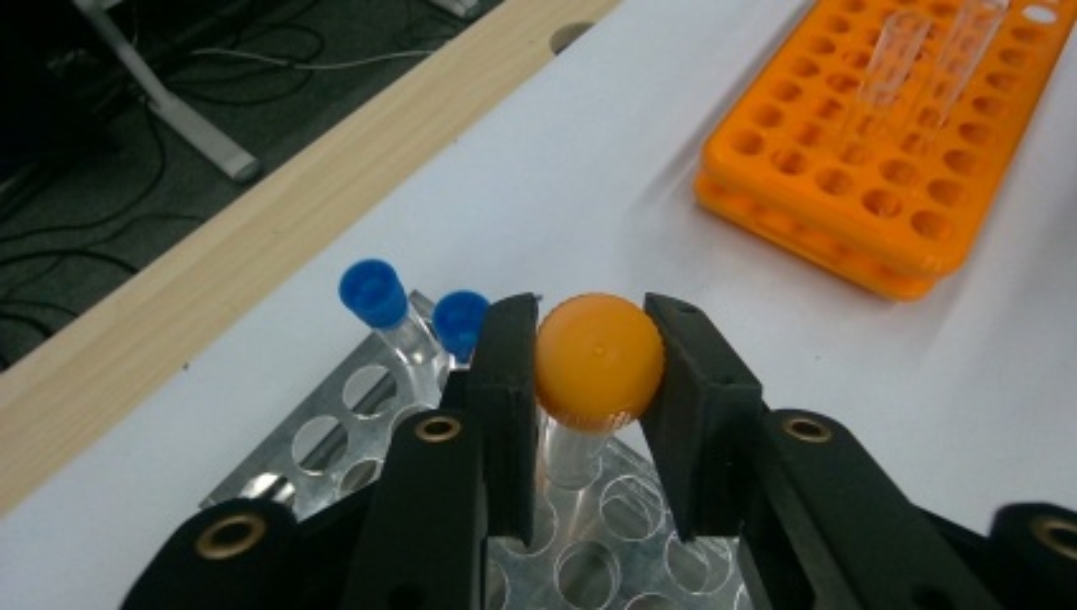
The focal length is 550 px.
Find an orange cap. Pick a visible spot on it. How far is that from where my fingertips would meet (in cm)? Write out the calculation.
Where the fingertips would meet: at (585, 341), depth ≈ 11.4 cm
Orange cap: at (600, 357), depth ≈ 8.0 cm
Ahead = object depth − fingertip depth = 8.0 − 11.4 = -3.4 cm
Right of the fingertips ≈ -0.1 cm
Down from the fingertips ≈ 0.0 cm
Total distance = √(ahead² + right² + down²) = √((-3.4)² + (-0.1)² + 0.0²) = 3.4 cm
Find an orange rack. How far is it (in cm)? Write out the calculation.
Position in the image: (869, 199)
Edge pixels: (775, 54), (1008, 161)
Apparent size = √((1008 − 775)² + (161 − 54)²) = 256 px
Physical size ≈ 12.3 cm
Depth = focal length × physical size ÷ apparent size = 550 × 12.3 ÷ 256 = 26.4 cm
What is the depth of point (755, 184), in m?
0.263
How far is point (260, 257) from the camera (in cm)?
34.1
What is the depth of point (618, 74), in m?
0.372
